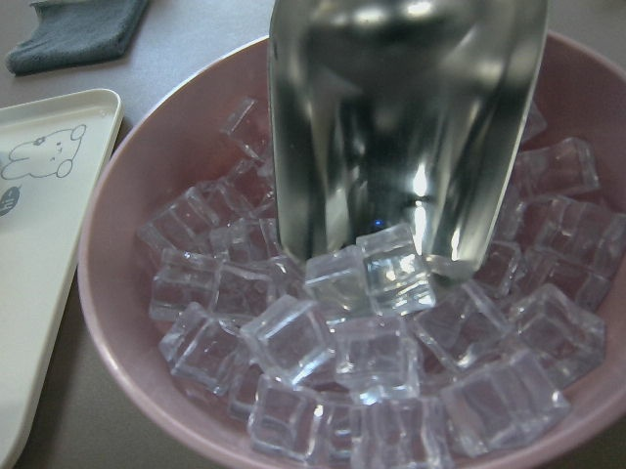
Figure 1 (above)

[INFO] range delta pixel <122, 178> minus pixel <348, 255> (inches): 1.7
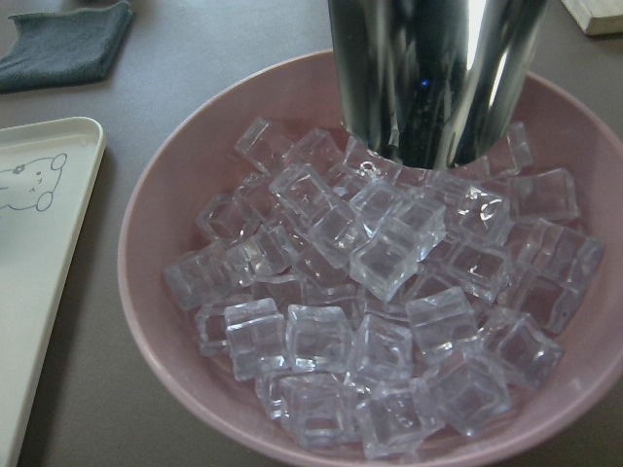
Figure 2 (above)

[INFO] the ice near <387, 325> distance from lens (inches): 7.5
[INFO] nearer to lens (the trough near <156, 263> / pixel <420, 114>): pixel <420, 114>
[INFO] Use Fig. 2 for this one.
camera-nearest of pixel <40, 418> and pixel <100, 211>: pixel <40, 418>
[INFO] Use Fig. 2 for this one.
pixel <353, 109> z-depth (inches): 7.0
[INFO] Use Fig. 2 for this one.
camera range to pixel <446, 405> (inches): 6.6
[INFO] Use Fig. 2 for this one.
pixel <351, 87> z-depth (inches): 6.7
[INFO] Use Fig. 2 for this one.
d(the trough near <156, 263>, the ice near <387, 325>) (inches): 4.2
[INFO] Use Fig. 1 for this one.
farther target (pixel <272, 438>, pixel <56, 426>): pixel <56, 426>
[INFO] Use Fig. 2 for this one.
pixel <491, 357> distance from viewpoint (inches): 6.9
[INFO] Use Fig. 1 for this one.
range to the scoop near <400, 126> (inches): 6.4
